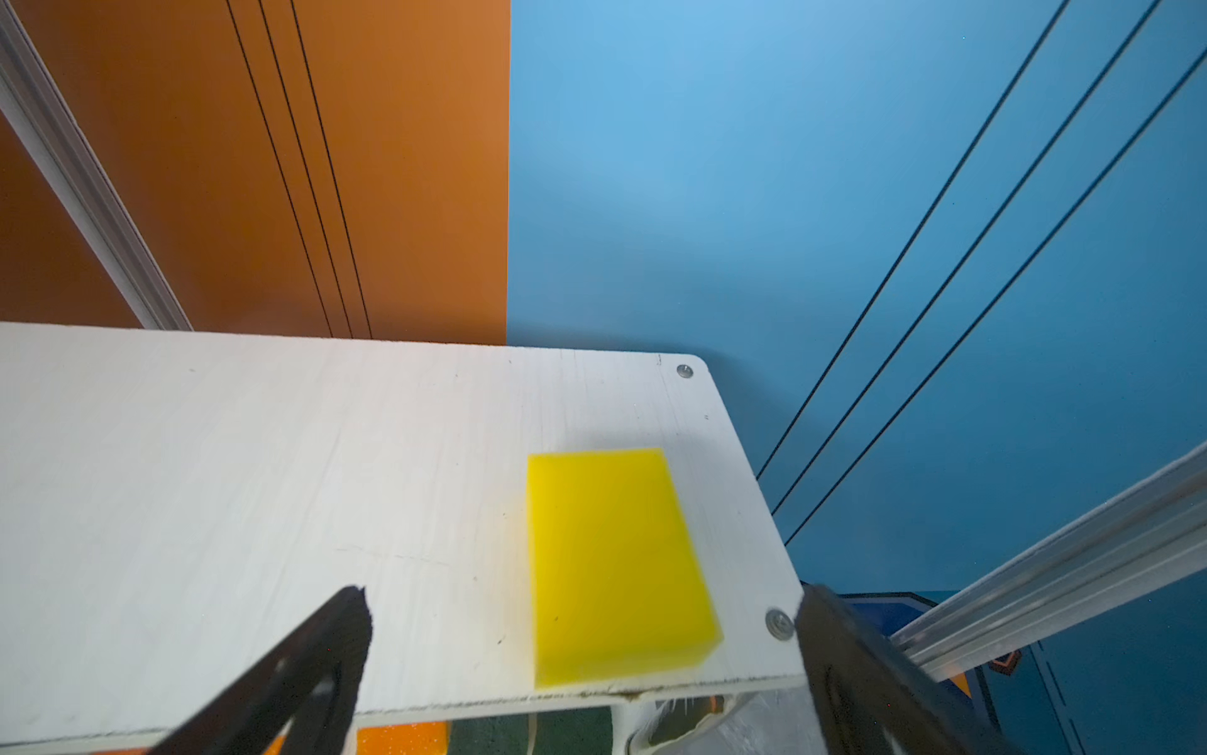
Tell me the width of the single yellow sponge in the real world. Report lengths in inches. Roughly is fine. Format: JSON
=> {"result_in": 3}
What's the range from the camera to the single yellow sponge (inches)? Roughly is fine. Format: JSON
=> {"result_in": 7}
